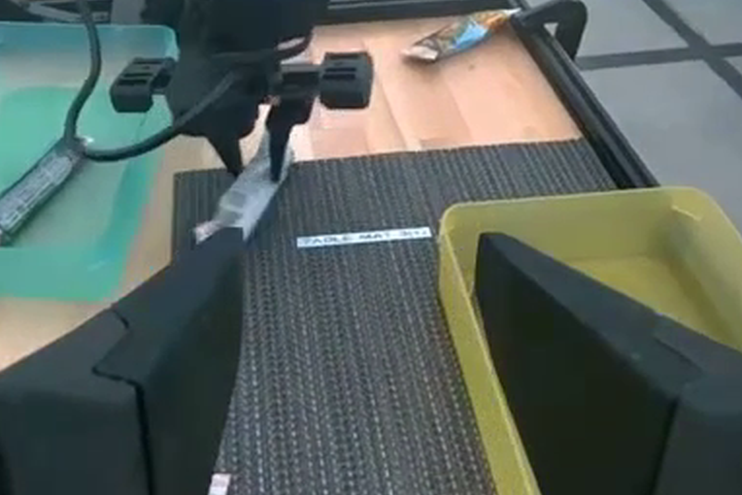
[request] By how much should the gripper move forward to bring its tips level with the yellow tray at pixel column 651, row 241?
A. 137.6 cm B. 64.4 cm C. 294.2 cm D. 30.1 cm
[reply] D
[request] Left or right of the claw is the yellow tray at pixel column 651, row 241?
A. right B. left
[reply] A
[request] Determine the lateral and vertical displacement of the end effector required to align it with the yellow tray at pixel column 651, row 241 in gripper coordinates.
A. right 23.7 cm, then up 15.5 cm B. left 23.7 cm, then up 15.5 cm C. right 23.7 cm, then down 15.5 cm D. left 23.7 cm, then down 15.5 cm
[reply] C
